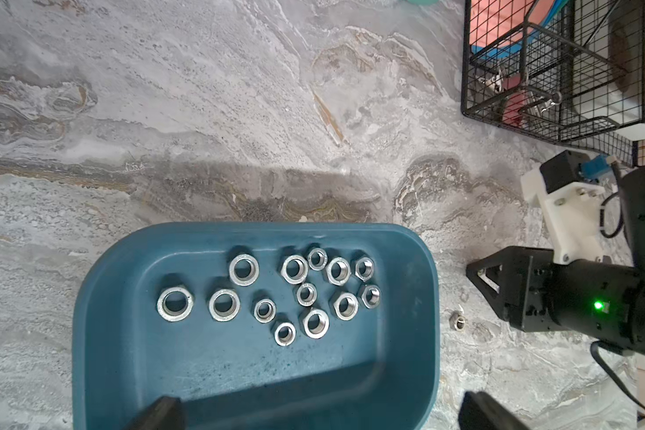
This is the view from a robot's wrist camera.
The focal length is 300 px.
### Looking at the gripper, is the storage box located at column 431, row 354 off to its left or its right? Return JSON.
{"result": "right"}

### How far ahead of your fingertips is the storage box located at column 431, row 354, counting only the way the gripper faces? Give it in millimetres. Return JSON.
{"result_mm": 117}

